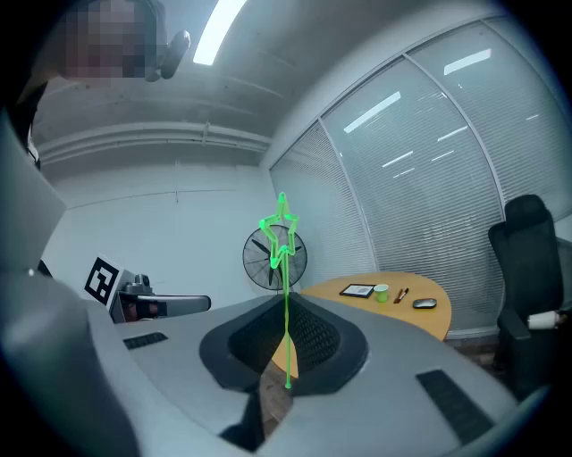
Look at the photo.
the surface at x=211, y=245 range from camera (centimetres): 156
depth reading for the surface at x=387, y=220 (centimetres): 95
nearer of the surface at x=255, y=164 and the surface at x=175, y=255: surface at x=175, y=255
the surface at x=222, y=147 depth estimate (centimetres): 203
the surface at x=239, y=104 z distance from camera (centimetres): 156
